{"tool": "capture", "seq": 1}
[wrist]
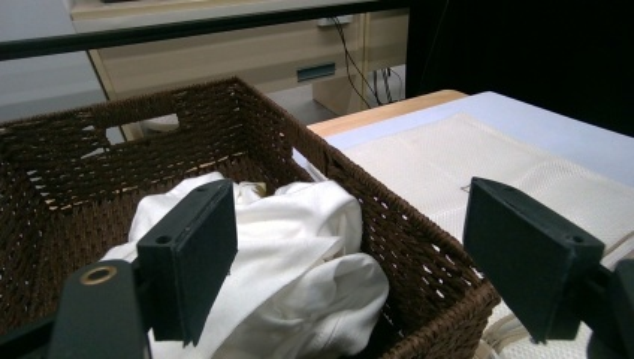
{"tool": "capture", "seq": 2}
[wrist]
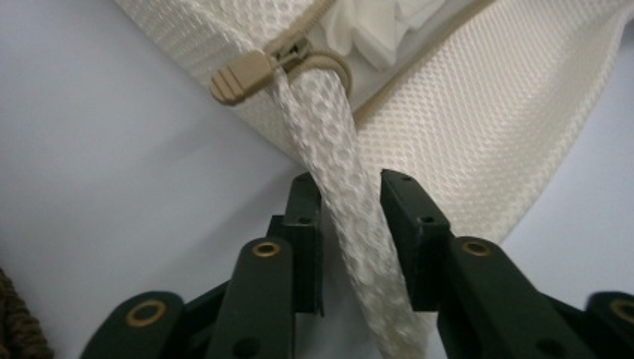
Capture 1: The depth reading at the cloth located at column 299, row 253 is 0.19 metres.
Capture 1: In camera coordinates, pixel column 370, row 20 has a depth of 1.57 metres.
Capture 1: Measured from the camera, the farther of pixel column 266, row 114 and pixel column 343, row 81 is pixel column 343, row 81.
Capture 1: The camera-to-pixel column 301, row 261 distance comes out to 0.19 metres.
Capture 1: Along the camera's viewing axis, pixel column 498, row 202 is 0.08 metres out.
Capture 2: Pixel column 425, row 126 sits 0.14 metres from the camera.
